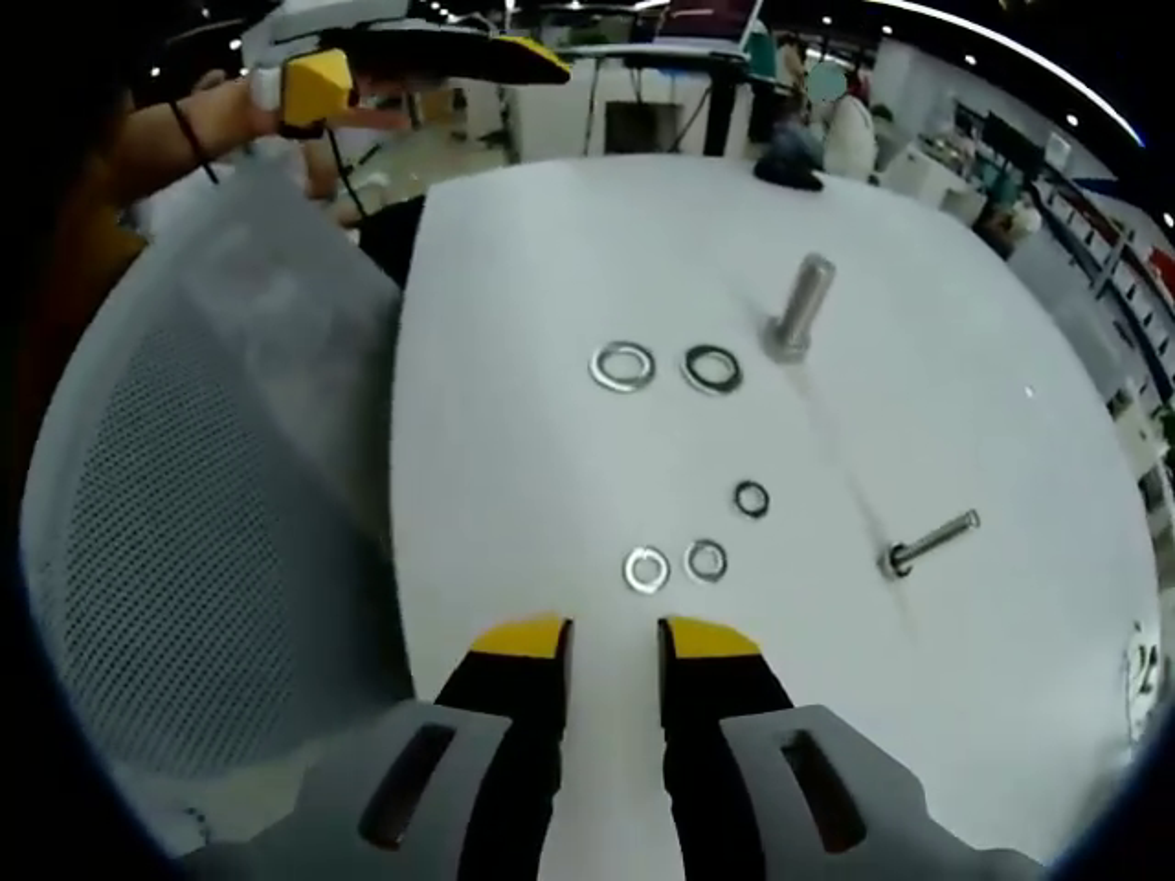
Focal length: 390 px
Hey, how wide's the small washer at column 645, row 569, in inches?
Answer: 0.7 inches wide.
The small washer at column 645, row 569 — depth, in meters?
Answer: Approximately 0.150 meters.
